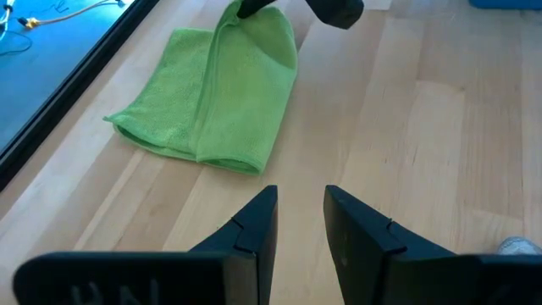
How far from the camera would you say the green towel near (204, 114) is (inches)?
12.2
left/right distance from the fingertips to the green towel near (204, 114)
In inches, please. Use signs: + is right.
-3.5
